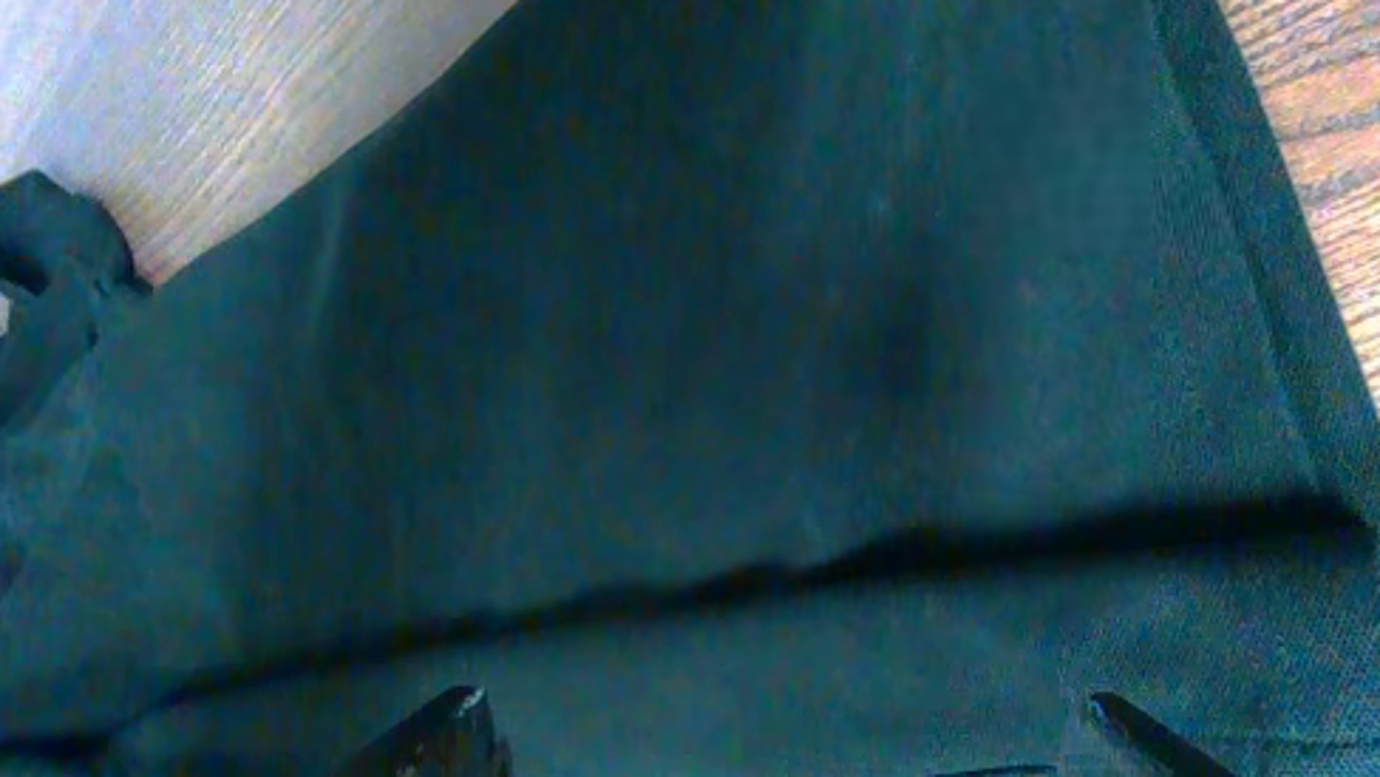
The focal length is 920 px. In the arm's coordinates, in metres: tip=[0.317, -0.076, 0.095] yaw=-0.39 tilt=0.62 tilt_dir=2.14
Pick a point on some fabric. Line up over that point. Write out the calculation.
Fabric: at (783, 741)
Spot straight below the gripper: (1043, 537)
Offset right in the picture ≈ -0.056 m
Offset up in the picture ≈ -0.053 m
Picture right, in the arm's axes = (cos(yaw), sin(yaw)) = (cos(-0.39), sin(-0.39)) = (0.925, -0.380)
Picture up, in the arm's axes = (-sin(yaw), cos(yaw)) = (0.380, 0.925)
Move = offset right * picture right + offset up * picture up = -0.056 * (0.925, -0.380) + (-0.053) * (0.380, 0.925) = (-0.072, -0.028) m
Target = tip + move = (0.317, -0.076) + (-0.072, -0.028) = (0.245, -0.104) m
Length of the move = sqrt((-0.072)^2 + (-0.028)^2) = 0.077 m
Lined up already (within 0.02 m)? 0.077 >= 0.02, so no
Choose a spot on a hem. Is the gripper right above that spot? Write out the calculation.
Hem: at (1299, 545)
Spot straight below the gripper: (1043, 537)
Offset right in the picture ≈ 0.045 m
Offset up in the picture ≈ 0.004 m
Picture right, in the arm's axes = (cos(yaw), sin(yaw)) = (cos(-0.39), sin(-0.39)) = (0.925, -0.380)
Picture up, in the arm's axes = (-sin(yaw), cos(yaw)) = (0.380, 0.925)
Move = offset right * picture right + offset up * picture up = 0.045 * (0.925, -0.380) + 0.004 * (0.380, 0.925) = (0.043, -0.013) m
Target = tip + move = (0.317, -0.076) + (0.043, -0.013) = (0.360, -0.089) m
Length of the move = sqrt(0.043^2 + (-0.013)^2) = 0.045 m
Lined up (within 0.02 m)? 0.045 >= 0.02, so no
